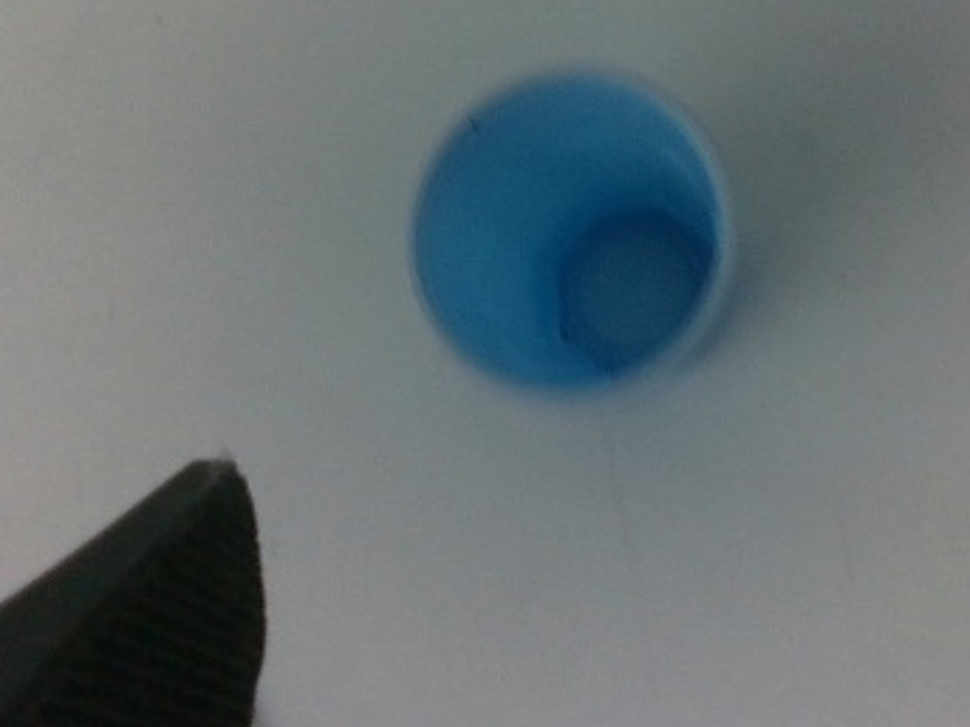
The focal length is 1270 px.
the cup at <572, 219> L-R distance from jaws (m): 0.007 to the left
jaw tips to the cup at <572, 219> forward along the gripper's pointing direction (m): 0.215
